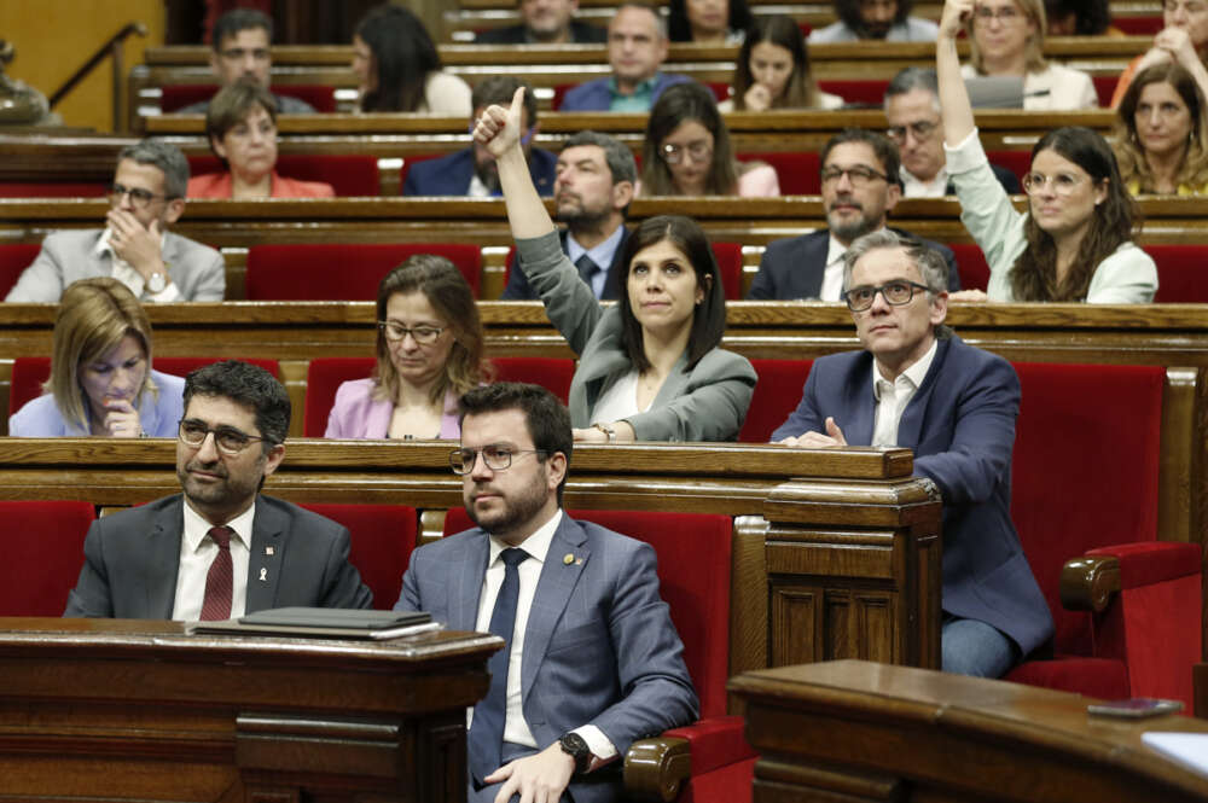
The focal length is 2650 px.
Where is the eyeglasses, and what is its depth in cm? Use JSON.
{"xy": [488, 458], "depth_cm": 444.0}
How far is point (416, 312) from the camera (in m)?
5.270
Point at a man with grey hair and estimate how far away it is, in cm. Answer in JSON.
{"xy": [939, 434], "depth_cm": 480.8}
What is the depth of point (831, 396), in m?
4.972
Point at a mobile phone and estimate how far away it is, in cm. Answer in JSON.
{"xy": [1134, 708], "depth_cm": 333.4}
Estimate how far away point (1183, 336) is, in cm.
515.5
